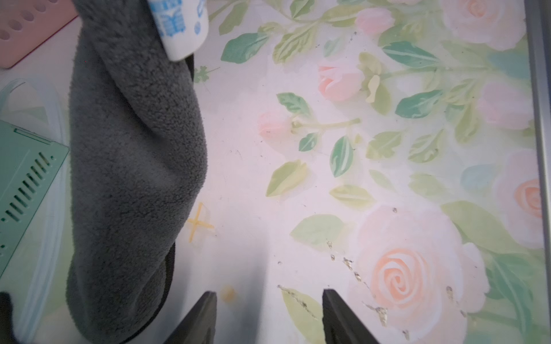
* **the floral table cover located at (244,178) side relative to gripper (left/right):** left
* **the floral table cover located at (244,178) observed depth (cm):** 18
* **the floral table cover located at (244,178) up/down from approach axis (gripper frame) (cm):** up by 1
